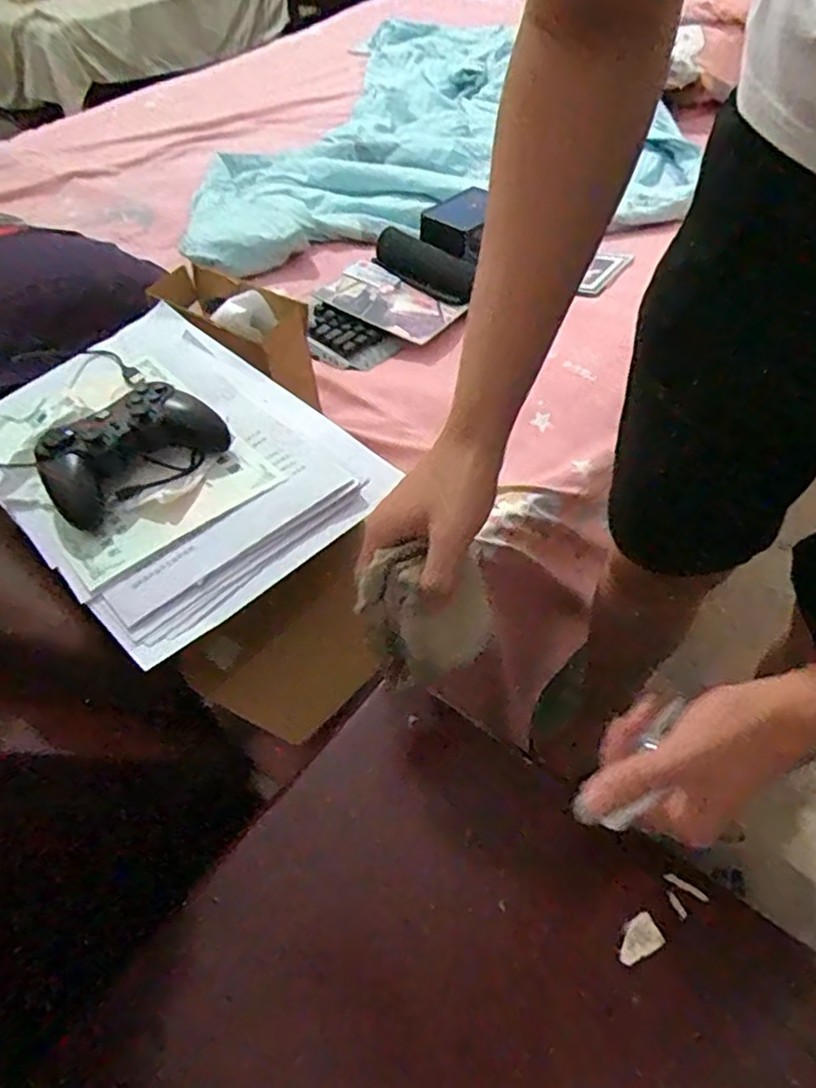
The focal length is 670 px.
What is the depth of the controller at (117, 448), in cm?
56.5
